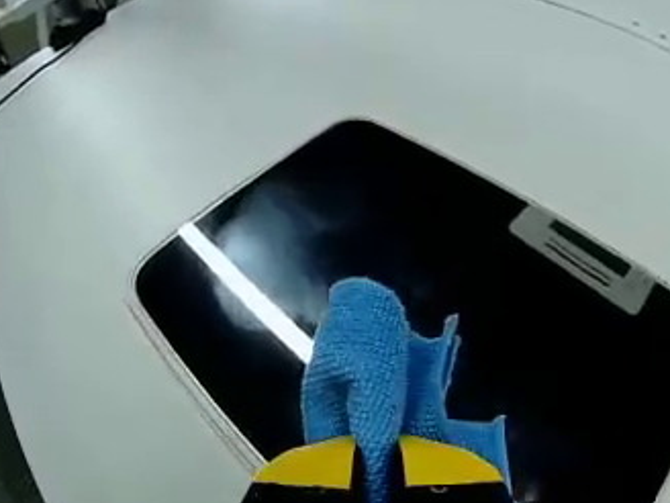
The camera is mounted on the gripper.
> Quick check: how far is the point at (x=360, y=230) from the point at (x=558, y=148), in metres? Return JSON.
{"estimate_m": 0.126}
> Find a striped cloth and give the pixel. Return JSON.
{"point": null}
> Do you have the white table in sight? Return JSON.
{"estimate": true}
